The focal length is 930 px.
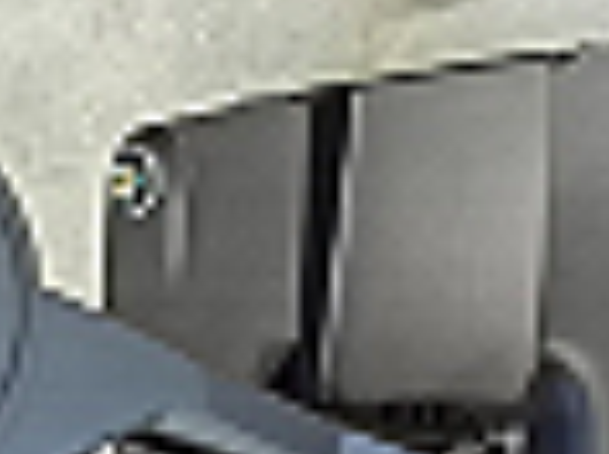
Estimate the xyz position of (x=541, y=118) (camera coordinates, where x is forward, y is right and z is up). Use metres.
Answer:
(0.615, 0.159, 0.072)

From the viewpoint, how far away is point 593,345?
1.698 ft

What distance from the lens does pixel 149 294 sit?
2.548 ft

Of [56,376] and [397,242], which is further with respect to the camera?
[397,242]

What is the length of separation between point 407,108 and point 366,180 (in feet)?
0.201

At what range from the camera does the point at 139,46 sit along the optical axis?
1188mm

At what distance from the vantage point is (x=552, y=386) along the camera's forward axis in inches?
20.53

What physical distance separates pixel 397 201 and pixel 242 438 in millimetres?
300

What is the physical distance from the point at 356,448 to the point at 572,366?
0.469 feet

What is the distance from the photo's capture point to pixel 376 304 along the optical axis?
0.670 m

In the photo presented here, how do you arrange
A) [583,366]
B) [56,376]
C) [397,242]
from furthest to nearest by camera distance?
[397,242]
[583,366]
[56,376]

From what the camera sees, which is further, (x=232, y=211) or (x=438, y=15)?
(x=438, y=15)

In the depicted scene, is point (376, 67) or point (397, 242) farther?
point (376, 67)

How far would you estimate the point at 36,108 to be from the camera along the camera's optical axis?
1332 millimetres

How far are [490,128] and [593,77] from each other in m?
0.111

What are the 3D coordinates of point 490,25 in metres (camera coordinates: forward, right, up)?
(0.871, 0.175, 0.188)

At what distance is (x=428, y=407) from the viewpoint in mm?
620

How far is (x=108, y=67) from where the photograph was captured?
1228 mm

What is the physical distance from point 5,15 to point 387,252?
901 mm

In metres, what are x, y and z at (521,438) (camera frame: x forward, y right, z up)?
(0.506, 0.121, -0.118)

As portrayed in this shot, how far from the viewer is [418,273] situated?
653 mm

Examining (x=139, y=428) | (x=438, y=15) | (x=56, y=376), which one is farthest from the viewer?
(x=438, y=15)

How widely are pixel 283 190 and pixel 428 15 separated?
0.314 meters
